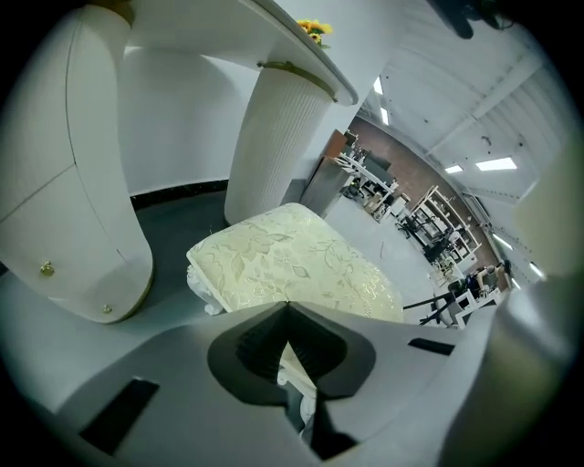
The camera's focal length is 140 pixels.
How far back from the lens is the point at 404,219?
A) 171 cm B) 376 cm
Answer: B
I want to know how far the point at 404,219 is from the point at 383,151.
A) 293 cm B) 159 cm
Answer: A
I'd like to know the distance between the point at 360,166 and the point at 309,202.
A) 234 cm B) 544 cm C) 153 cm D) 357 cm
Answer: A
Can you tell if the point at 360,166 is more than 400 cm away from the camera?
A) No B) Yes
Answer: A
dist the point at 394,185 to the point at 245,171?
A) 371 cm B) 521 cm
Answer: A
